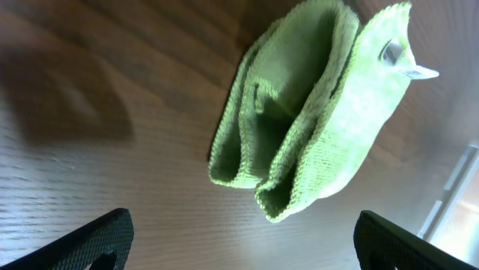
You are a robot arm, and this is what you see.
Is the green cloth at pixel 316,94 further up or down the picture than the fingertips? Up.
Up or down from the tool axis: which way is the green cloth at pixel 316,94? Up.
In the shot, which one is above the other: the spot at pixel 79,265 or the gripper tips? The gripper tips.
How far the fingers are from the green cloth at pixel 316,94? 6.8 cm.
